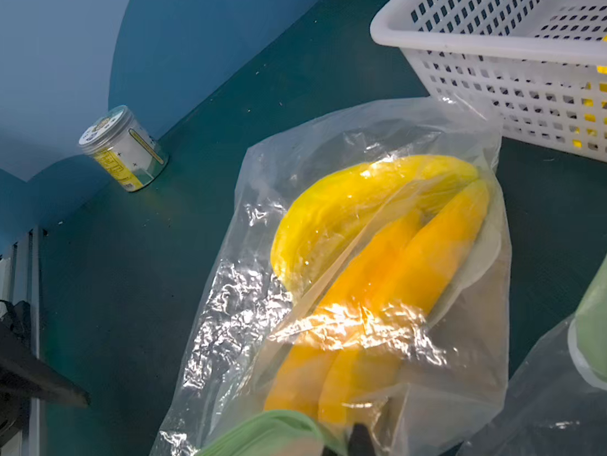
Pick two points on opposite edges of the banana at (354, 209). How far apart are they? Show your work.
True size: about 13.5 cm
Edge pixels: (270, 261), (445, 155)
Apparent size = sqrt((445 - 270)^2 + (261 - 155)^2) = 205 px
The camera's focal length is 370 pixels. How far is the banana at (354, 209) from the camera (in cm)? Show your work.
Distance = focal length * true size / apparent size = 370 * 13.5 / 205 = 24.4 cm
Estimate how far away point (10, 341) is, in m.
0.216
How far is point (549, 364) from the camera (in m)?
0.196
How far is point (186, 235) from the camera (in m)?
0.439
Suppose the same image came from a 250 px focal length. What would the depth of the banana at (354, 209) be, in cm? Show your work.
Distance = focal length * true size / apparent size = 250 * 13.5 / 205 = 16.5 cm
